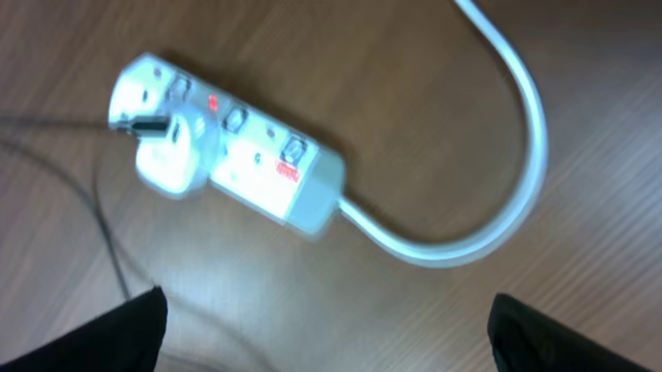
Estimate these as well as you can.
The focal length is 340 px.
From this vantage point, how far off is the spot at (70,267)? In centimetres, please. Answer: 34.3 centimetres
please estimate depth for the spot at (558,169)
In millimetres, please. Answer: 252 millimetres
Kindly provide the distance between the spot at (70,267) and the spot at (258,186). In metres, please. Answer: 0.238 metres
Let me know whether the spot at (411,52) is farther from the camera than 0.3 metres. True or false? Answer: false
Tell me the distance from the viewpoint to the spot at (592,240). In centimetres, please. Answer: 25.5 centimetres
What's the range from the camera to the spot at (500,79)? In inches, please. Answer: 9.9 inches
